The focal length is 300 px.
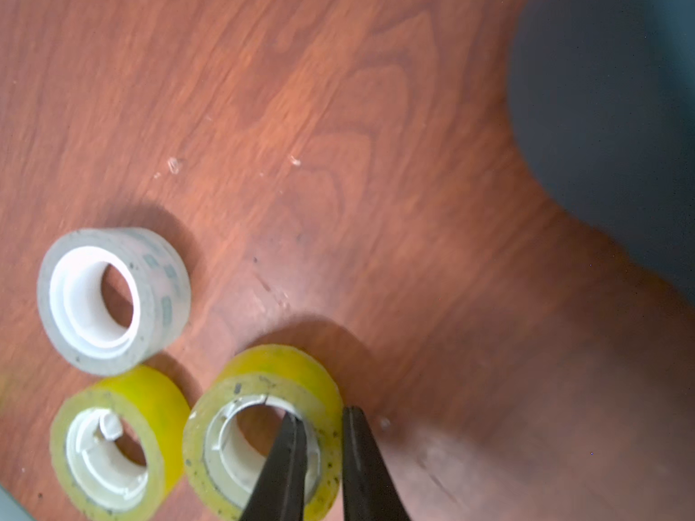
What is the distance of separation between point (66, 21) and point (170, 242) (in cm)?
8.5

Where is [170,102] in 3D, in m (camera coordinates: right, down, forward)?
(-0.062, -0.052, 0.103)

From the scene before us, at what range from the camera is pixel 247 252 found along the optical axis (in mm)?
105

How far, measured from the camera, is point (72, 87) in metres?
0.107

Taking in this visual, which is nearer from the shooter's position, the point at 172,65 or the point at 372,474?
the point at 372,474

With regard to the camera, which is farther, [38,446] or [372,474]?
[38,446]

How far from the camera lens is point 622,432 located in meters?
0.095

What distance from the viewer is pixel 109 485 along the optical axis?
10.6cm

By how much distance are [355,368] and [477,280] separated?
4.8 centimetres

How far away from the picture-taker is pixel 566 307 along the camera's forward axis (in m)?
0.093

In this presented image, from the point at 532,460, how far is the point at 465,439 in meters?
0.020

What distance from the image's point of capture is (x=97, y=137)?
108mm

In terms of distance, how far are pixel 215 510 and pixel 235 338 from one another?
4.7 centimetres

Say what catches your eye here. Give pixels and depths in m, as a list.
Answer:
- yellowish tape roll [283,369]: 0.086 m

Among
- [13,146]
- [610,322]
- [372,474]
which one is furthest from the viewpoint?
[13,146]

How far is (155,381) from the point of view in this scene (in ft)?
0.351

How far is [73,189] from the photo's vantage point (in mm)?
112

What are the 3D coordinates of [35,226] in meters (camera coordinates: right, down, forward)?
(-0.127, -0.013, 0.116)
